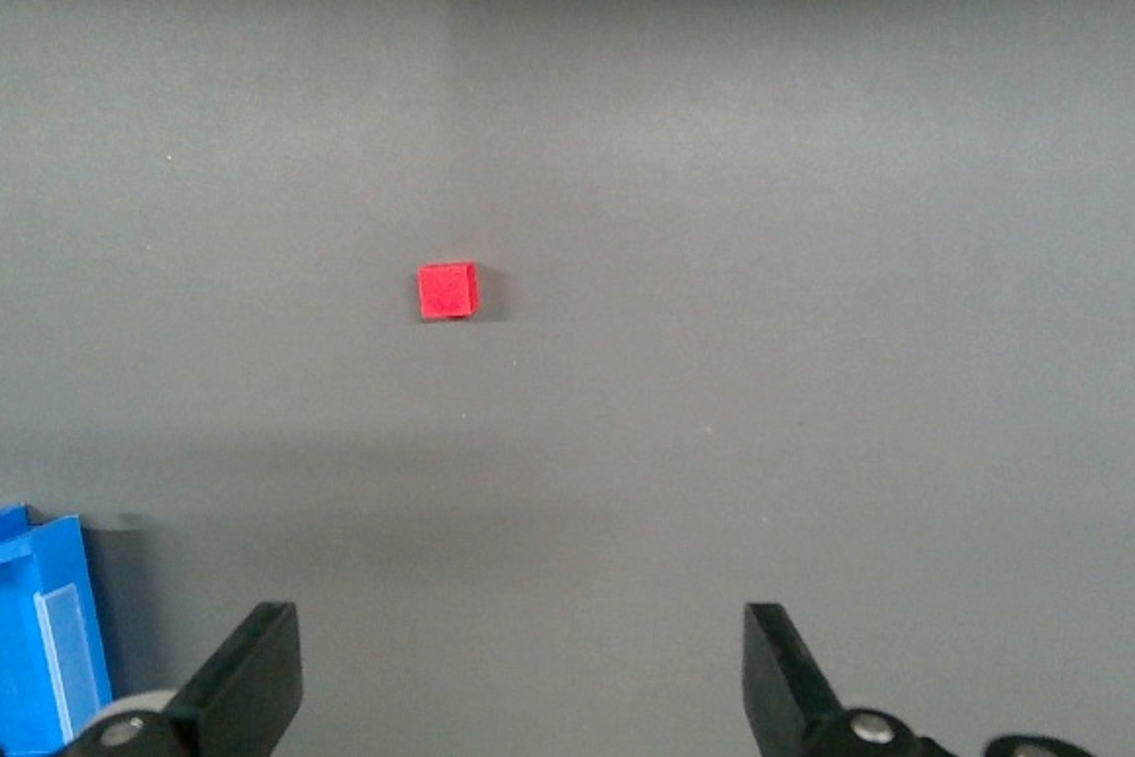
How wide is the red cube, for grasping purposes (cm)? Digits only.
4.6
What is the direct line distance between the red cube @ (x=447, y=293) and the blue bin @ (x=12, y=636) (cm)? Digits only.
47.7
